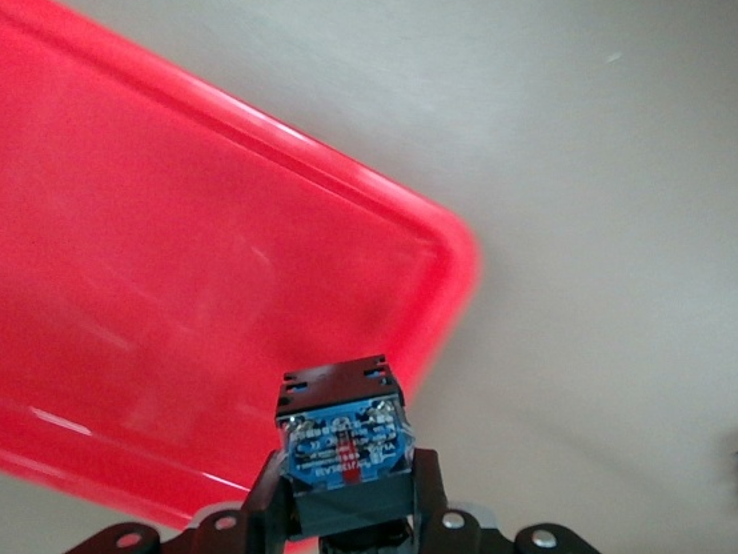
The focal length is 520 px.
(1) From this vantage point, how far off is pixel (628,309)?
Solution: 344 mm
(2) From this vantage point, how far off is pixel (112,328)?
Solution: 329 mm
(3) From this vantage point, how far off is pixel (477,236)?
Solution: 322 mm
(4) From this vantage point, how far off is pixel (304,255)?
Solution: 318 mm
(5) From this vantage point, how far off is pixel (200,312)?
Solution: 328 mm
